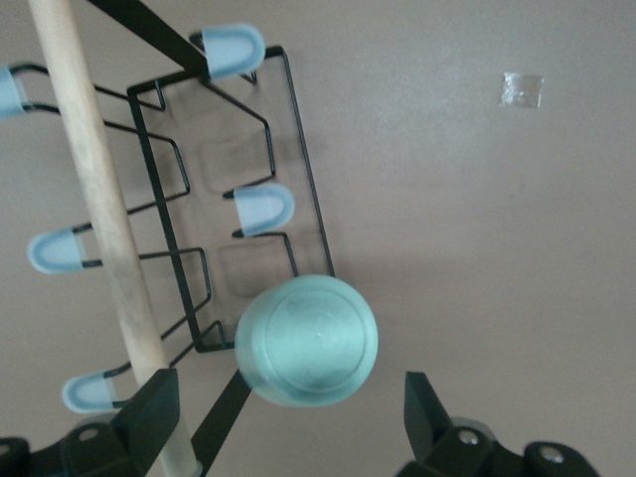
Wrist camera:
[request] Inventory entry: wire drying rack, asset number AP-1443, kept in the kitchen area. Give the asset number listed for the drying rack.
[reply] The asset number is AP-1443.
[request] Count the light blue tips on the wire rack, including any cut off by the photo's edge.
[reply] Five tips
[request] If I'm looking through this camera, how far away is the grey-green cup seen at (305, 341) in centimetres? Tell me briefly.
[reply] That's 20 cm.
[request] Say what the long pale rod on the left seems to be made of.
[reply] Wood
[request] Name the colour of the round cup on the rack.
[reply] The cup is a pale teal green.
